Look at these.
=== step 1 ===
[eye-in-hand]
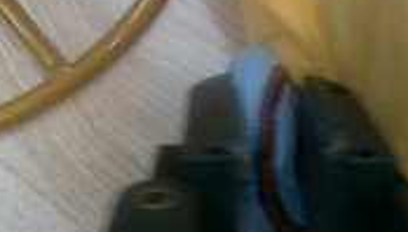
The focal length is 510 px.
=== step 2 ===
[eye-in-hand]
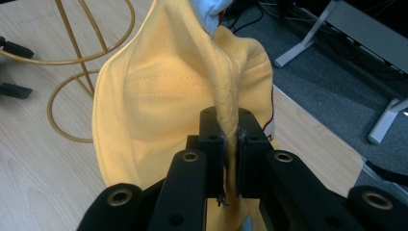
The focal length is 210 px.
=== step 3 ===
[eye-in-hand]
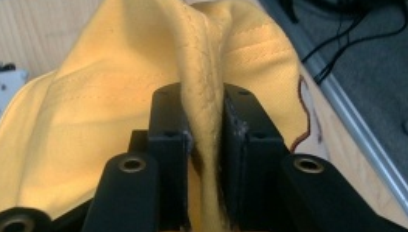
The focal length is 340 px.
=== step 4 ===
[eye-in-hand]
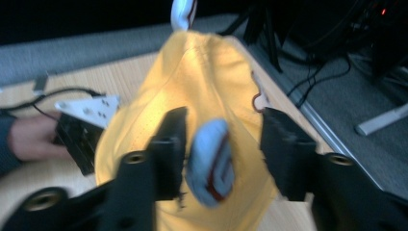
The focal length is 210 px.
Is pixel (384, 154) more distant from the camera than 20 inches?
yes
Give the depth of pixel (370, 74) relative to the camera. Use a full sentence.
In this image, the depth of pixel (370, 74) is roughly 62.5 inches.
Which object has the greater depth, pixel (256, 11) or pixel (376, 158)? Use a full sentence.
As for pixel (256, 11) and pixel (376, 158), the farther away is pixel (256, 11).
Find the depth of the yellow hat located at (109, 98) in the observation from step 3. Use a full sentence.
The picture puts the yellow hat located at (109, 98) in the observation from step 3 at a depth of 5.3 inches.
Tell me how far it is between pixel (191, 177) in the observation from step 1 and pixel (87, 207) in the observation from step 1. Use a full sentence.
The vector from pixel (191, 177) in the observation from step 1 to pixel (87, 207) in the observation from step 1 has a length of 1.7 inches.
